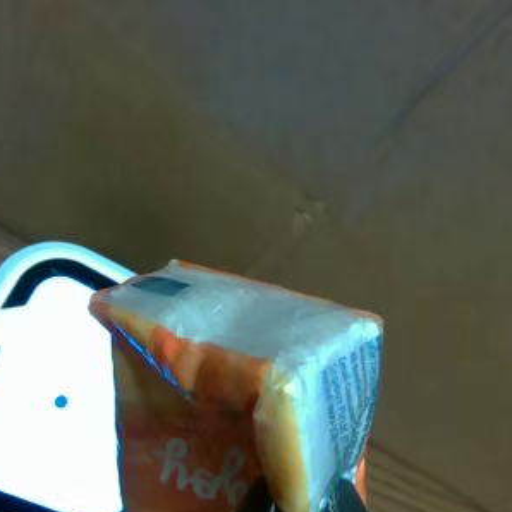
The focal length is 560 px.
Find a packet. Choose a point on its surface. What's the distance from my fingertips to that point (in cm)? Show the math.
Where the fingertips would meet: at (299, 509), depth ≈ 9.5 cm
Packet: at (249, 359), depth ≈ 8.6 cm
Forward = object depth - fingertip depth = 8.6 - 9.5 = -0.9 cm
Right of the fingertips ≈ -0.8 cm
Down from the fingertips ≈ -2.6 cm
Total distance = √(forward² + right² + down²) = √((-0.9)² + (-0.8)² + (-2.6)²) = 2.9 cm
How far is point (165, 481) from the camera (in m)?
0.103
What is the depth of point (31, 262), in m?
0.191
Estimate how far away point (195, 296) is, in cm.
10.6
